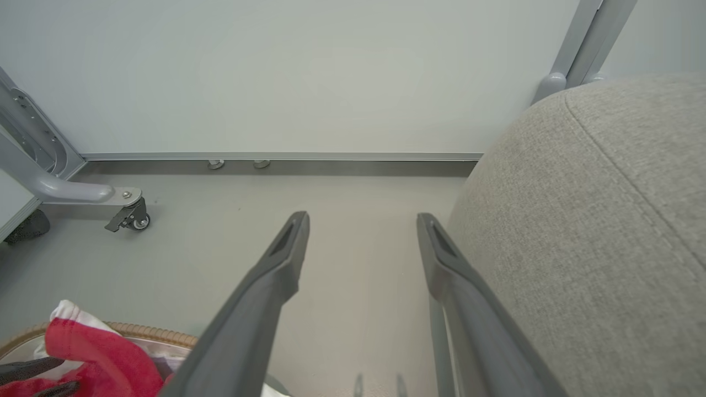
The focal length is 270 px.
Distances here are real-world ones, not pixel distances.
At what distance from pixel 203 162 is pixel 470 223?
25.68 inches

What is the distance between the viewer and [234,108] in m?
0.49

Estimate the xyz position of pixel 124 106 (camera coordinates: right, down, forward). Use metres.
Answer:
(-0.428, -0.170, 0.494)

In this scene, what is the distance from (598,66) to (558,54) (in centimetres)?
6.9

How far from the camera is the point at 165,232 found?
52.3 centimetres

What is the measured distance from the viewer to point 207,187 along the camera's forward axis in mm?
607

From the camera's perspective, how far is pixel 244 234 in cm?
51.1

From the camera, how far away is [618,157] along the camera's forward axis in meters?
0.13

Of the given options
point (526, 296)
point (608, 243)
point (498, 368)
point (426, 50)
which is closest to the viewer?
point (498, 368)

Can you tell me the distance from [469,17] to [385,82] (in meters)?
0.14

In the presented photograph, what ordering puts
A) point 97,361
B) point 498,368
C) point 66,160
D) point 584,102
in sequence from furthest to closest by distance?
1. point 66,160
2. point 97,361
3. point 584,102
4. point 498,368

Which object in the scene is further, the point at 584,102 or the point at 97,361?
the point at 97,361

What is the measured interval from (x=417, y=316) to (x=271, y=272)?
14.44 inches

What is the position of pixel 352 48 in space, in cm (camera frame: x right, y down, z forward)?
(0.0, -22.3, 40.3)

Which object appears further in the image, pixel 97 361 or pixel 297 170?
pixel 297 170

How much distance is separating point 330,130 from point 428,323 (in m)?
0.36

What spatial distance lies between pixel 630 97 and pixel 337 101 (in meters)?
0.38

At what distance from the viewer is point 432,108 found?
46.5 cm

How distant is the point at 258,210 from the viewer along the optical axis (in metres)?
0.55

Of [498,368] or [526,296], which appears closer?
[498,368]

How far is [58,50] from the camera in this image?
0.42m

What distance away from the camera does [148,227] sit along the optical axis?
0.53 m

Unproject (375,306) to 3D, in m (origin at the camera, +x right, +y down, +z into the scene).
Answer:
(0.035, 0.164, 0.406)
